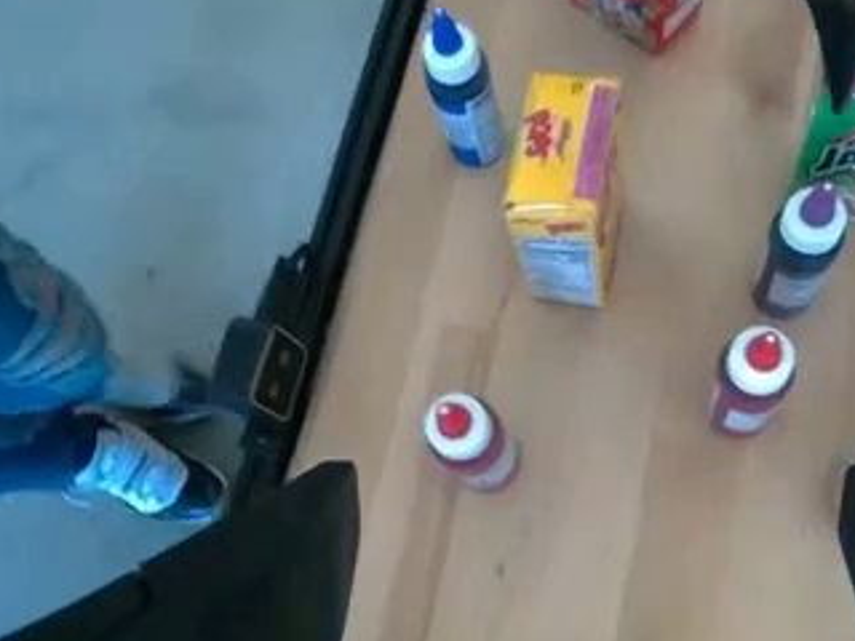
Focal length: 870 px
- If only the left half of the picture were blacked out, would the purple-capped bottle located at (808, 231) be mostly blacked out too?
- No
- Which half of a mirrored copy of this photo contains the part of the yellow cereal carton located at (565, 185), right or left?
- Left
